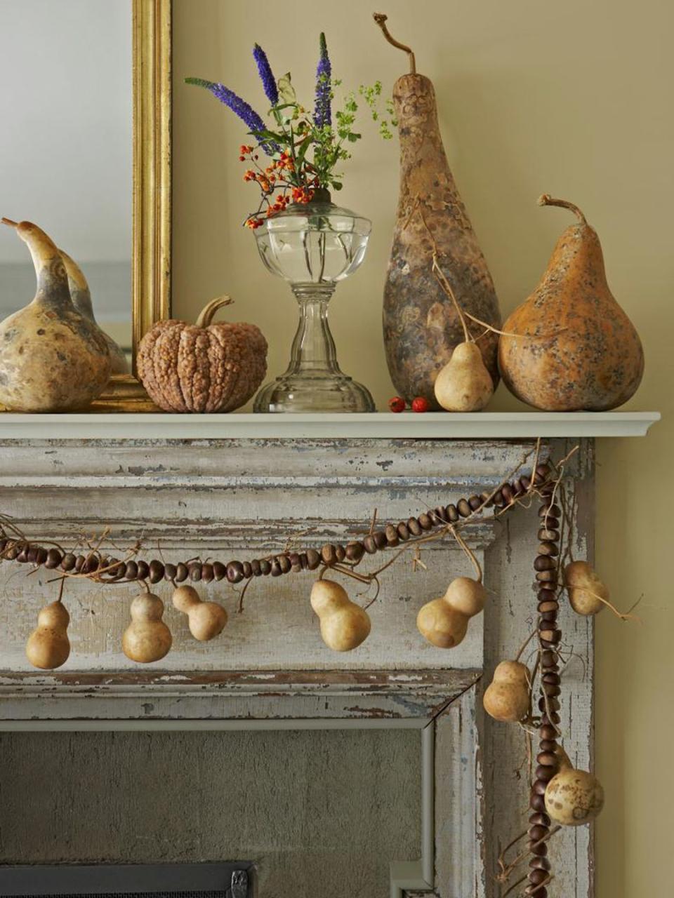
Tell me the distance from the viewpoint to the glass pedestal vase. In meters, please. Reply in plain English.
Its depth is about 1.57m.
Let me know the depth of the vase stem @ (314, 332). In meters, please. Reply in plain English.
I'd estimate 1.60m.
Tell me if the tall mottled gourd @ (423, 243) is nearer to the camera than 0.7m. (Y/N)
N
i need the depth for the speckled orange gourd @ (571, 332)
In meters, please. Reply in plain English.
1.48m, roughly.
